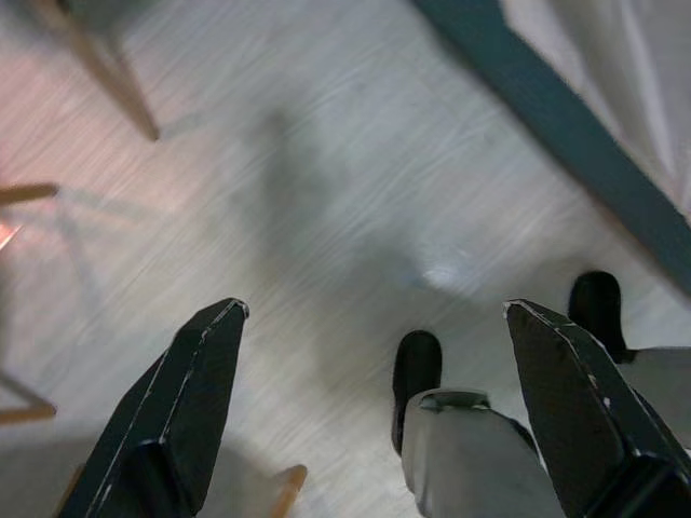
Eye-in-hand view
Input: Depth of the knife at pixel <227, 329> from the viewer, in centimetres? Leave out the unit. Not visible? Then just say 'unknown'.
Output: unknown
Input: What distance is the floor at pixel <324, 163> from the camera at, in centimetres? Leave out the unit. Not visible? Then just say 'unknown'.
Output: 66
